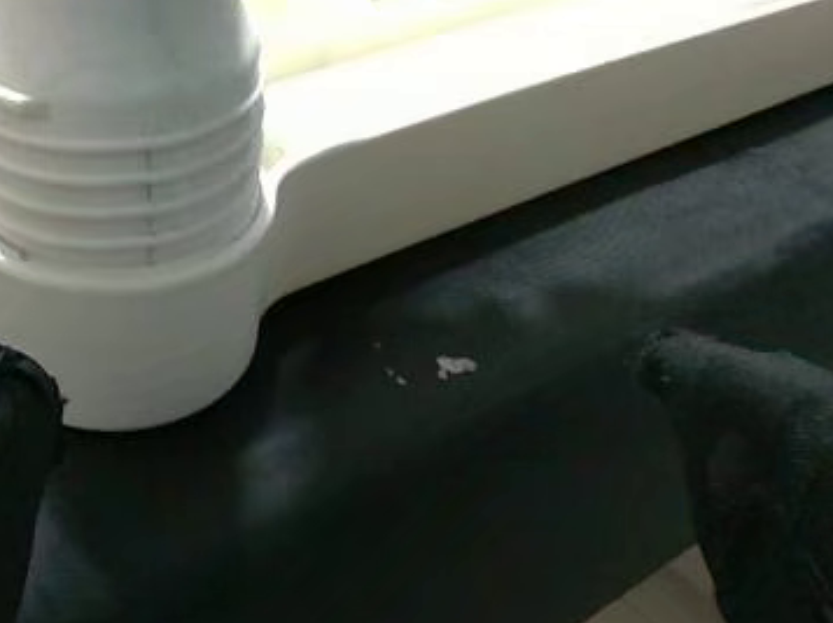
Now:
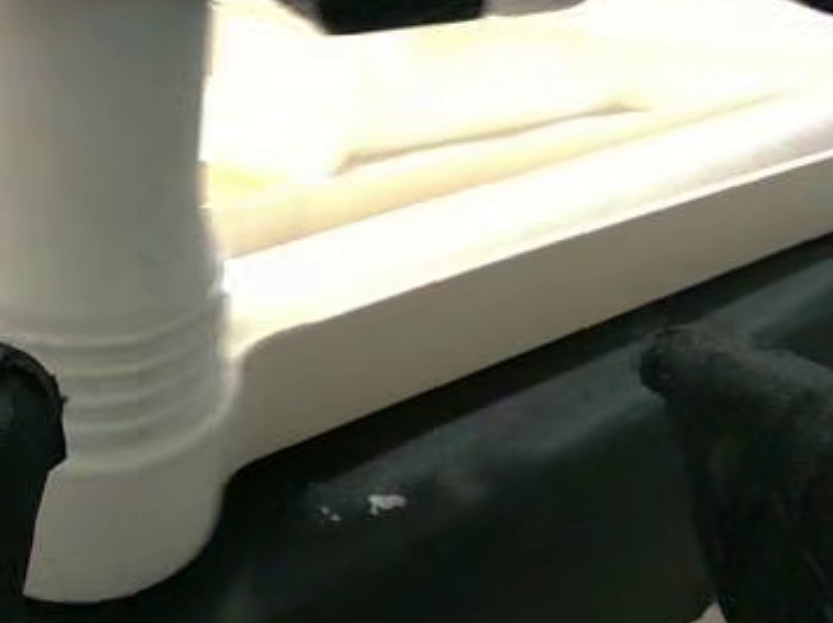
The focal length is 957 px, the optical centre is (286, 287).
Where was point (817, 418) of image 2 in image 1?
on the gripper
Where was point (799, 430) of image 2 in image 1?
on the gripper
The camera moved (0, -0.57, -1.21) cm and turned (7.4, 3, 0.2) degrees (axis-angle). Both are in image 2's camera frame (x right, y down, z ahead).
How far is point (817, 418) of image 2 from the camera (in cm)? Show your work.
In image 1: it moves with the camera, so can't triangulate
Depth ≈ 7.9 cm
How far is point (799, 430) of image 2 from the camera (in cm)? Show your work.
In image 1: it moves with the camera, so can't triangulate
Depth ≈ 8.0 cm
